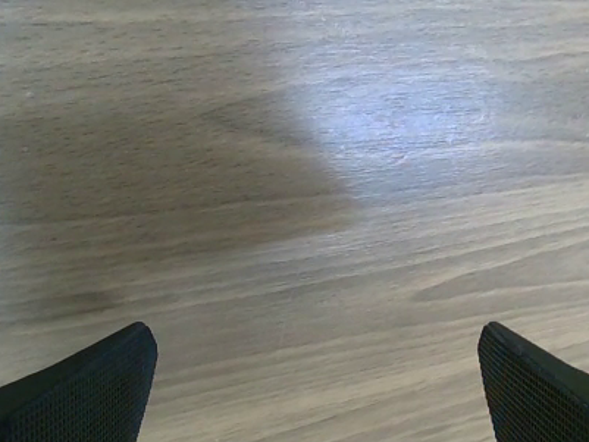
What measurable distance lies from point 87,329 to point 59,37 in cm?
7.8

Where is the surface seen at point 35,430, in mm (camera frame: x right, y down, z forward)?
(-41, 34, 93)

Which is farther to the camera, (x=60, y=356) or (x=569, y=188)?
(x=569, y=188)

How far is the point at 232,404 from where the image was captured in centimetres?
19.3

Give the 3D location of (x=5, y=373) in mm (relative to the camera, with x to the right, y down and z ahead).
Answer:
(-80, 43, 162)

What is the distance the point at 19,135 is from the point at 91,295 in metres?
0.046

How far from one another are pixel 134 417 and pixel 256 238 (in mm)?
60

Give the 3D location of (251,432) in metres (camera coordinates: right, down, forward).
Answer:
(-0.015, 0.076, 0.202)

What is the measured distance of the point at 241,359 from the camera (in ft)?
0.610

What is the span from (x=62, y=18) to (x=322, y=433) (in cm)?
16.1

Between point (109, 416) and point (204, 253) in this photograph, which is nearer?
point (109, 416)

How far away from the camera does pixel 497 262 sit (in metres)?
0.202

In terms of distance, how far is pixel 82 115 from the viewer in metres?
0.140

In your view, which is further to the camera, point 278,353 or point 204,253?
point 278,353

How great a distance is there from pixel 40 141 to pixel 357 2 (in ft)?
0.276

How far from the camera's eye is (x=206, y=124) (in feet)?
0.492

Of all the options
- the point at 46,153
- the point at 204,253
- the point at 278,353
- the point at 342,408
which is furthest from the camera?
the point at 342,408

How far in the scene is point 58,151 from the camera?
0.466 feet

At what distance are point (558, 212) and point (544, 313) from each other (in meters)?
0.046

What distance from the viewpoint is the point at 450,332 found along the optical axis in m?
0.211

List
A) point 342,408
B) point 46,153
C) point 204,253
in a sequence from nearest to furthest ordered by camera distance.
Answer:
point 46,153 → point 204,253 → point 342,408

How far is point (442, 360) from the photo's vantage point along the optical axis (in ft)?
0.710

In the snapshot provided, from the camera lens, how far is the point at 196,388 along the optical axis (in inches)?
7.29
